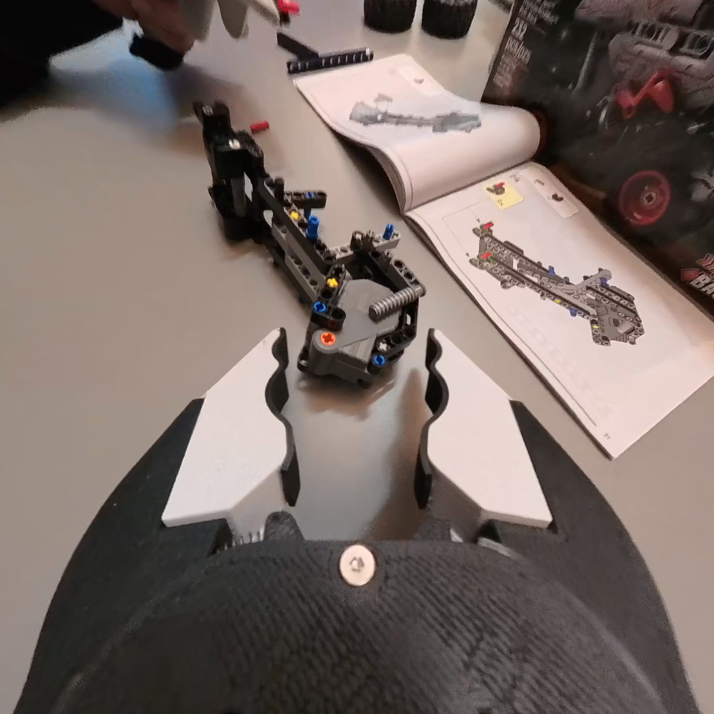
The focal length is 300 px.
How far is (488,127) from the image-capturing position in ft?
0.723

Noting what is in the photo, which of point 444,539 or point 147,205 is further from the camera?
point 147,205

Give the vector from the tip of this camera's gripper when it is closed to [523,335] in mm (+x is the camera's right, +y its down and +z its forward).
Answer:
(102, 1, 30)

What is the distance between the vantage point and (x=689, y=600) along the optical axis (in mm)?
134

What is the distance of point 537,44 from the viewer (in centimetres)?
21.4

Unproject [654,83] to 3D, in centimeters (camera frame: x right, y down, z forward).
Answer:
(17.3, -15.9, 17.4)

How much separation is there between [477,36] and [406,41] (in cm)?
8.4

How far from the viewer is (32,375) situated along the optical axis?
158mm

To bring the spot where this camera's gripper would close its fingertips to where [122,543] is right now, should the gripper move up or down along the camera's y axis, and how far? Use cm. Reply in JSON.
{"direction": "down", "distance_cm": 4.9}

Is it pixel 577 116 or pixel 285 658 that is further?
pixel 577 116

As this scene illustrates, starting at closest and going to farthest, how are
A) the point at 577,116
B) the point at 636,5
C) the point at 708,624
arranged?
the point at 708,624 < the point at 636,5 < the point at 577,116

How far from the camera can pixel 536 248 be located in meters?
0.211

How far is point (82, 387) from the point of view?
0.517 ft

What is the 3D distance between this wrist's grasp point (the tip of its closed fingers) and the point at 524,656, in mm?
127

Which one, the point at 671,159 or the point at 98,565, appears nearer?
the point at 98,565

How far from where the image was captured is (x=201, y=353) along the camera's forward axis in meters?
0.169

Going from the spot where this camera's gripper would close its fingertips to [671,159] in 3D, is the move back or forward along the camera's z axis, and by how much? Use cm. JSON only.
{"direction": "forward", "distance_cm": 2.9}

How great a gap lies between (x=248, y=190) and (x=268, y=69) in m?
0.170

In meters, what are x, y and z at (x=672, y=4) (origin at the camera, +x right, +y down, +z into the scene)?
(0.165, -0.184, 0.157)

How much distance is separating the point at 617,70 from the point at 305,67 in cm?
25.0

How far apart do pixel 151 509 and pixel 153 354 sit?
0.432 ft

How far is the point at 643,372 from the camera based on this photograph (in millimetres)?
178

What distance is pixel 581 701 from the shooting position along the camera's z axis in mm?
37

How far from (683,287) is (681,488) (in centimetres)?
13.9

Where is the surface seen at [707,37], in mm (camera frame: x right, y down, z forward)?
(178, -162, 152)

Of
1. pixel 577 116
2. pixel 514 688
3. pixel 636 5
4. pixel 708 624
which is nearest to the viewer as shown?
pixel 514 688
